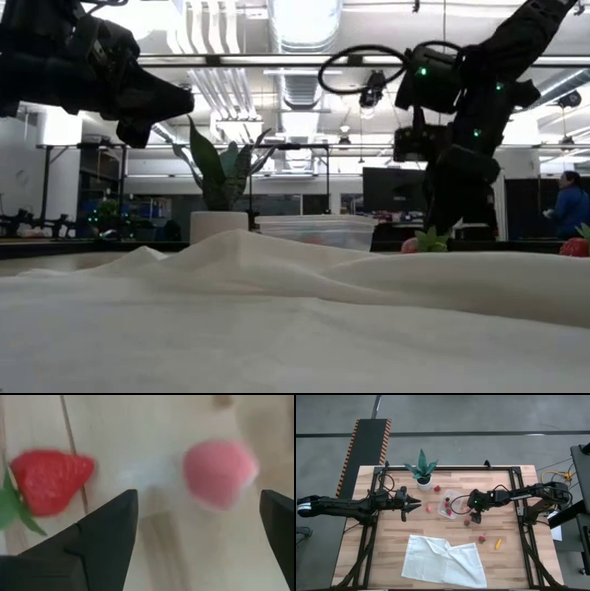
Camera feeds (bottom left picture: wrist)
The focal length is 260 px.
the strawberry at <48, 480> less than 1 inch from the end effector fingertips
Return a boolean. false
